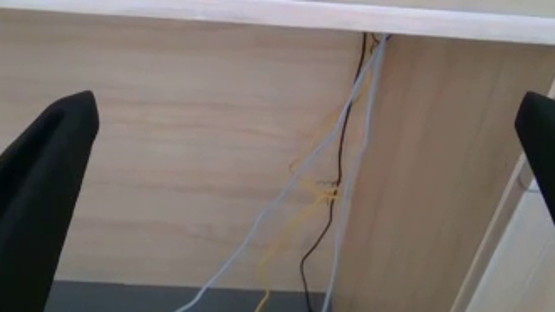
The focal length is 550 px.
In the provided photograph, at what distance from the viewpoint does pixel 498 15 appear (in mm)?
361

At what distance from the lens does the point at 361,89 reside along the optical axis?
0.879 m

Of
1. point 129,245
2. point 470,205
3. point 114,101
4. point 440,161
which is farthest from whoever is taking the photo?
point 129,245

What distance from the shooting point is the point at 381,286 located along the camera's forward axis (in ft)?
2.748

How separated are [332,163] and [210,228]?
0.321 metres

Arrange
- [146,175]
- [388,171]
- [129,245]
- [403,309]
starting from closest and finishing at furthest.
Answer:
[403,309]
[388,171]
[146,175]
[129,245]

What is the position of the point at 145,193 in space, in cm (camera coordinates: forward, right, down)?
(109.1, -26.7, 7.5)

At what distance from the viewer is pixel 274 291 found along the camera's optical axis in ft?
4.099

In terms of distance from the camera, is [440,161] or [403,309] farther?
[403,309]

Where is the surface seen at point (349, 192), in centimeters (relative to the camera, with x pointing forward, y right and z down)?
(102.8, 13.2, 6.7)

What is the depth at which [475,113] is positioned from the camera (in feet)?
1.742

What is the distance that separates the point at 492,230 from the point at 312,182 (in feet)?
1.791

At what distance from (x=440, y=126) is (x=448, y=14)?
26.8 centimetres

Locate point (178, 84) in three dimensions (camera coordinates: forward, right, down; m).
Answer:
(0.909, -0.168, -0.120)

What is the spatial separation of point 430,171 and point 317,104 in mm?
323

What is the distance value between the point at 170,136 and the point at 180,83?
0.123m

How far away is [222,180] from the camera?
3.478ft

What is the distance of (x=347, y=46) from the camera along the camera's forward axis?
2.802ft

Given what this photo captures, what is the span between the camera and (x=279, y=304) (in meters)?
1.220

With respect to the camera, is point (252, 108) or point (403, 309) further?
point (252, 108)

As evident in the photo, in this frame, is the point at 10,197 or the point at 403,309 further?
the point at 403,309

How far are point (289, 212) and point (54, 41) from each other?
21.06 inches

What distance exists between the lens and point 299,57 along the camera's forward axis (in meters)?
0.869
